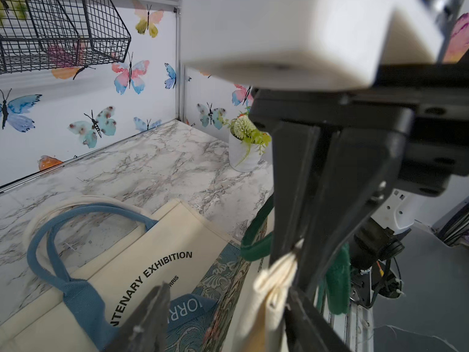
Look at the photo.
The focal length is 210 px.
In the wrist-mounted camera's picture, how far above or below the tool's aim does the long blue strap located at <83, 300> appear (cm)?
Go 21.5 centimeters down.
Would a 35 centimeters advance of the TCP along its approach vector fall short of the bag located at <180, 245>?
No
How big is the sideways gap from the hand to the bag located at <180, 245>, and which way (cm)?
Roughly 8.9 centimeters left for the bag located at <180, 245>.
What's the range from the camera to the long blue strap located at <83, 300> (cm)?
It's about 31.8 centimeters away.
Is the target, the long blue strap located at <83, 300>, left or right of where the fingers are?
For the long blue strap located at <83, 300>, it's left.
